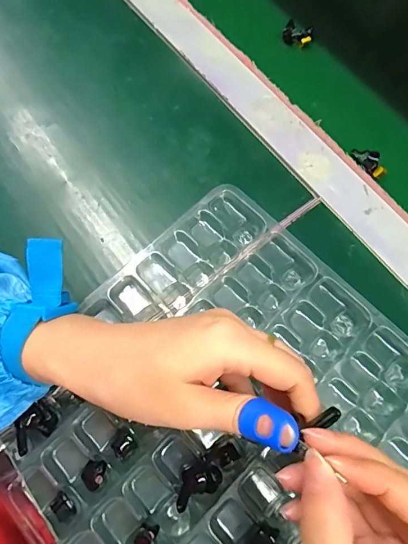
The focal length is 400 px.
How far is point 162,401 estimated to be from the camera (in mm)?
184

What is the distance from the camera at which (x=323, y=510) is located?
15.7 cm

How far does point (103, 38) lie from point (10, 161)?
154mm

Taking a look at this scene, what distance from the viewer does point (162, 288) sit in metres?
0.290

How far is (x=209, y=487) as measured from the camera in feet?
0.796

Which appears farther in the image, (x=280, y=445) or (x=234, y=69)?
(x=234, y=69)

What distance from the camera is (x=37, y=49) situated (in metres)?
0.369

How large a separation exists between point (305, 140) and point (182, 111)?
113mm

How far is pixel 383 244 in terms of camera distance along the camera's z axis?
1.061ft

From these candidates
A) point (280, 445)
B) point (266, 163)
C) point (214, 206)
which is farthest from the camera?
point (266, 163)

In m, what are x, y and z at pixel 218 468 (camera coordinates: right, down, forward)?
(0.009, 0.122, 0.250)

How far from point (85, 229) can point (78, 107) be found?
0.121 metres

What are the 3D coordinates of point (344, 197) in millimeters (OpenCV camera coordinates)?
(118, -63, 335)

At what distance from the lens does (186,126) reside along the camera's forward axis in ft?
1.151

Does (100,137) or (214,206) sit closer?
(214,206)

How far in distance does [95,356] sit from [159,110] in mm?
244

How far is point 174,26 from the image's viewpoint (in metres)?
0.380

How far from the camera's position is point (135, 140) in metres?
0.345

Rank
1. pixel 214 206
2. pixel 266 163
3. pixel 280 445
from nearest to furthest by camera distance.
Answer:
pixel 280 445, pixel 214 206, pixel 266 163

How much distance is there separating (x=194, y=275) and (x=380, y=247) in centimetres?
15.2

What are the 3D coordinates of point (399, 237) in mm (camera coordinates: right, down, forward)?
(159, -28, 326)

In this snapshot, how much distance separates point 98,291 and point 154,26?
0.907 feet

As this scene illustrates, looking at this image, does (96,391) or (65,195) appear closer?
(96,391)
